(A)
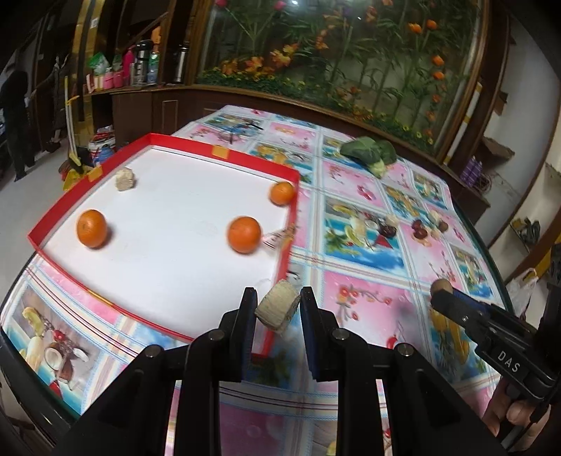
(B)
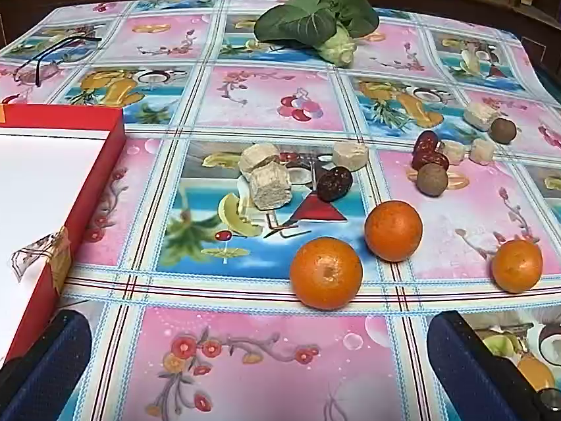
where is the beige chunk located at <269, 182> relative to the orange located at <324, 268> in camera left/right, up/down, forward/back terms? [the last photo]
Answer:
Left: 2.3 cm; up: 4.1 cm; forward: 5.6 cm
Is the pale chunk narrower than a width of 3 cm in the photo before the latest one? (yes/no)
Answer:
Yes
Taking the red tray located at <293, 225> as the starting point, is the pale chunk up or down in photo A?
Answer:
Down
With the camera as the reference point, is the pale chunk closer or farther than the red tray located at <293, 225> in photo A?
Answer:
Closer
